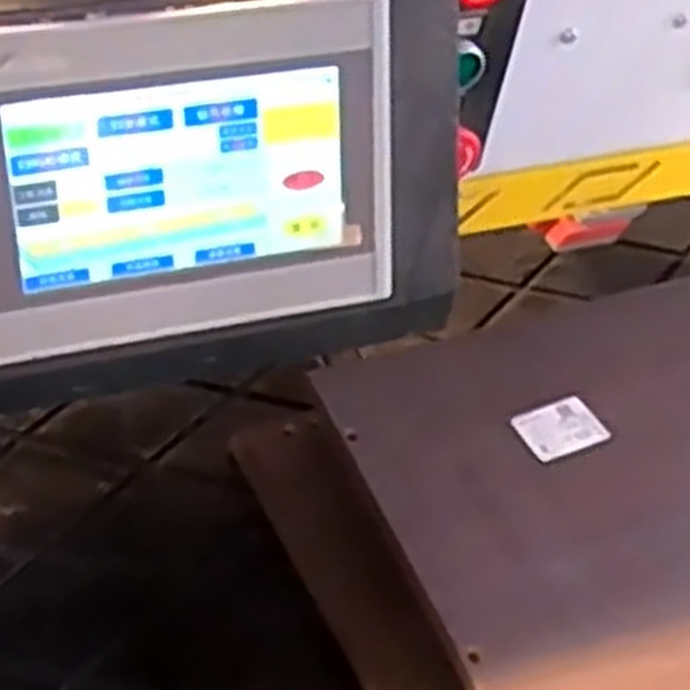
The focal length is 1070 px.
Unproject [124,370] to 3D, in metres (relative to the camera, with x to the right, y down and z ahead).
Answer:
(-0.105, 0.012, 0.503)

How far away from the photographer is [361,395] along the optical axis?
79.1 cm

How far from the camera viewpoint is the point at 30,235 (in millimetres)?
456

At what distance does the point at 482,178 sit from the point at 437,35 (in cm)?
19.4

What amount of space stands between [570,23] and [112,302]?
1.038 ft

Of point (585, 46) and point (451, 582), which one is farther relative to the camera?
point (451, 582)

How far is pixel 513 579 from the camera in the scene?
28.40 inches

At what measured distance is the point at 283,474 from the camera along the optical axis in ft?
2.662

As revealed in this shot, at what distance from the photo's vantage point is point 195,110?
0.467 m

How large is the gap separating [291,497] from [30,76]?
440 mm

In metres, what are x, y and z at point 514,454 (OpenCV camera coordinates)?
(0.116, 0.075, 0.787)

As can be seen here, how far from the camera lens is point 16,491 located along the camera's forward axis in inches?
31.25

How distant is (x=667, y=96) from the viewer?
2.296 feet

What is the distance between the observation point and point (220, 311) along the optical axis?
19.95 inches

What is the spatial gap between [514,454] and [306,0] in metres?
0.414

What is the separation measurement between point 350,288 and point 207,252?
7.6 centimetres

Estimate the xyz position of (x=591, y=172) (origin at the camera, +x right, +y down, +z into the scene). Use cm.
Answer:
(16.0, -11.5, 73.0)

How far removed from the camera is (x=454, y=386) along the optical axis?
811 mm

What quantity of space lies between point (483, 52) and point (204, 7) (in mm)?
198
